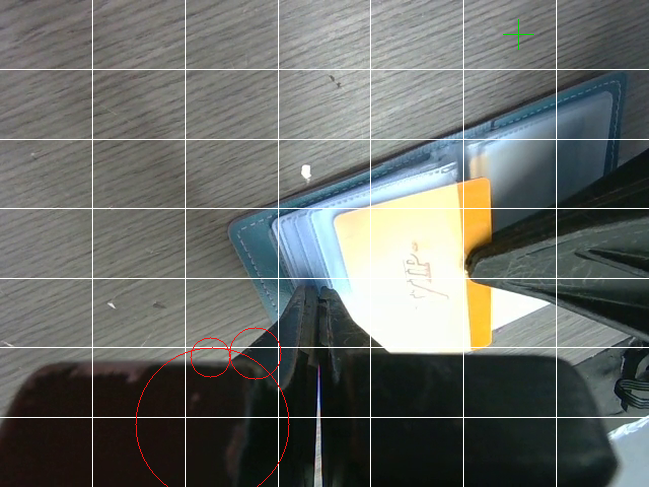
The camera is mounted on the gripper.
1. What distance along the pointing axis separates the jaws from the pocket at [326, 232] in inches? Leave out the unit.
0.5
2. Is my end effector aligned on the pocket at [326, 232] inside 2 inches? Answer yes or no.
Yes
